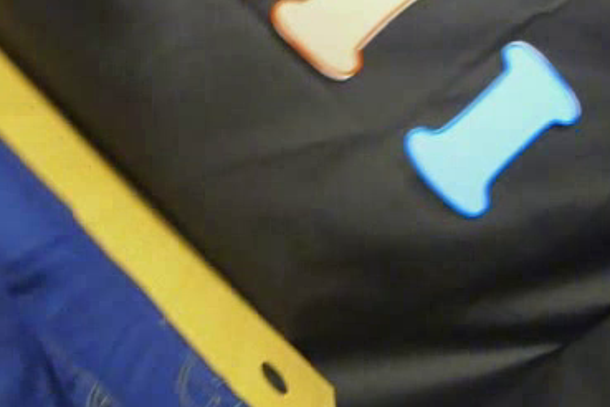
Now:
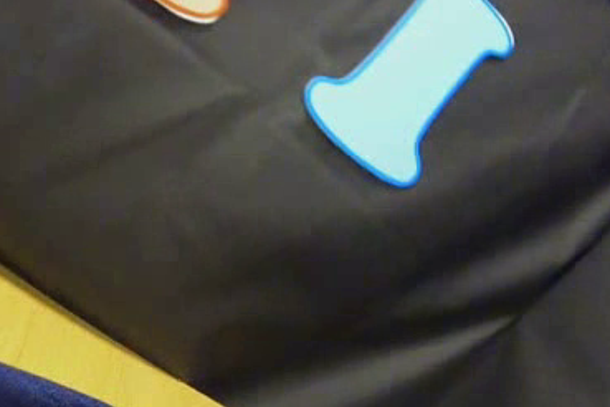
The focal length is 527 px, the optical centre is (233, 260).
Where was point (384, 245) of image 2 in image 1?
[451, 262]
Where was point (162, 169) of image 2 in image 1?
[301, 178]
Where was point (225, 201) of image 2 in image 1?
[340, 206]
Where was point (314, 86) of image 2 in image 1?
[414, 134]
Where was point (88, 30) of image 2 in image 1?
[264, 75]
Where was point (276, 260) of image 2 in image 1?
[370, 256]
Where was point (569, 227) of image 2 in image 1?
out of view
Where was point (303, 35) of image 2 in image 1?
[413, 93]
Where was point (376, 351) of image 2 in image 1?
[437, 348]
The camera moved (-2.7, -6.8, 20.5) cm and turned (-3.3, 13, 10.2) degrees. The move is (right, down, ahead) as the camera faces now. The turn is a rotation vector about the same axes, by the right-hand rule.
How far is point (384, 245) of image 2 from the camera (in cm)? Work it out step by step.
Match in image 1: (451, 262)
Lens distortion: too large to triangulate
Depth by eye ≈ 56.3 cm
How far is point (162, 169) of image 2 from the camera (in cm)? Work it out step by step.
Match in image 1: (301, 178)
Lens distortion: too large to triangulate
Depth by eye ≈ 47.7 cm
